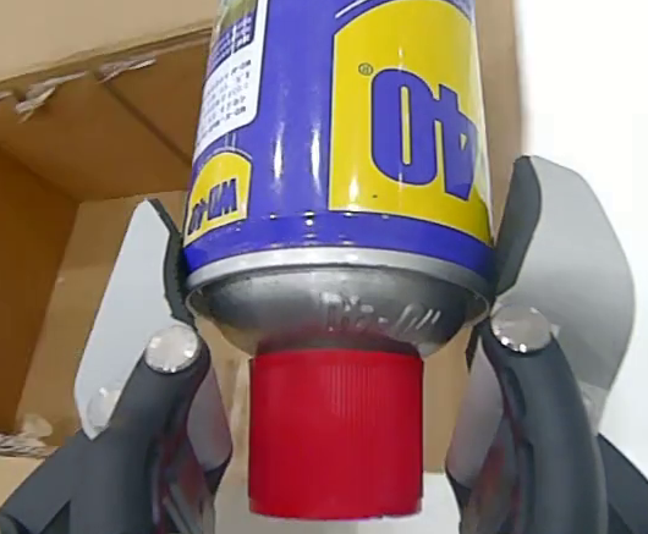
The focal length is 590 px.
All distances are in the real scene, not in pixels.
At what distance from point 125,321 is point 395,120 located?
57mm

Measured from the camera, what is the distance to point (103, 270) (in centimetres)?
51.5

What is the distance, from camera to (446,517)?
36.0cm

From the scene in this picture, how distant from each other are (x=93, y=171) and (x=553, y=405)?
19.16 inches

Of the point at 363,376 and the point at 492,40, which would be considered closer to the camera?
the point at 363,376

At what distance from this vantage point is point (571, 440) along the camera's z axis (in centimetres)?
7.4

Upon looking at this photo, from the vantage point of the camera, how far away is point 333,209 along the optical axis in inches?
3.71

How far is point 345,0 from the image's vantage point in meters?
0.108

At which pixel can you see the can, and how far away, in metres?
(355, 14), 0.107 metres

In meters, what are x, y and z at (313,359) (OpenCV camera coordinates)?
(-0.001, 0.015, 0.101)

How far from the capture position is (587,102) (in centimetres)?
39.7

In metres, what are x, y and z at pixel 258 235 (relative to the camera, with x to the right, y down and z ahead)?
(-0.010, -0.005, 0.097)

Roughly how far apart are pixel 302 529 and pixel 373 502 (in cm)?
31.4

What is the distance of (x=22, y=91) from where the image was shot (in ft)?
1.315

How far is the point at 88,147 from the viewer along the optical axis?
0.465 m

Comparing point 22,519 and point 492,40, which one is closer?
point 22,519

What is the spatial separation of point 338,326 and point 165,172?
43.1 cm
